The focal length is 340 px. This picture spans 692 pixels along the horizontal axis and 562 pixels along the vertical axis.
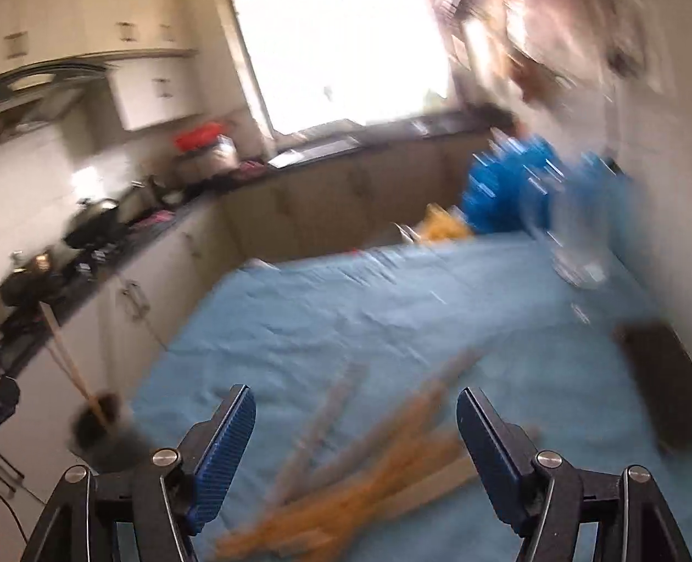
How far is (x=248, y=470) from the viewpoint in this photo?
0.893 feet

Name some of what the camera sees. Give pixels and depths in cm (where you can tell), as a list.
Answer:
- stick (84, 387): 77.6 cm
- blue tablecloth (340, 322): 44.0 cm
- clear glass (581, 240)
- holder (104, 424): 24.7 cm

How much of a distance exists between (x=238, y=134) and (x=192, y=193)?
1.972ft

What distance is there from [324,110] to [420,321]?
1.89m

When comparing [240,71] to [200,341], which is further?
[240,71]

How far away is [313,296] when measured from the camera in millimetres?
514

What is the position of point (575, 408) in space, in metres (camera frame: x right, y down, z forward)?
(0.204, 0.110, 0.233)

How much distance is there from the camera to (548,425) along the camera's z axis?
0.23 m

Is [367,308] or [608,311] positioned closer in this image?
[608,311]

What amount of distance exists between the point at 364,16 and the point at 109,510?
2181 millimetres

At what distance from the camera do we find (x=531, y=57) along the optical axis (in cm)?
48.0

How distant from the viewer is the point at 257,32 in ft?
5.50

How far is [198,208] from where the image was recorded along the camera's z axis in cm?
144.3

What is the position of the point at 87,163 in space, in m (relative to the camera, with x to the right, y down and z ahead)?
(-1.357, -0.637, 1.305)

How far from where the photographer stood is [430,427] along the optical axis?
269 millimetres

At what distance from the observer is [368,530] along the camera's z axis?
20.0cm

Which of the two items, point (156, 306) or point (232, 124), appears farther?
point (232, 124)

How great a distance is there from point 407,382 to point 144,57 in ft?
6.69
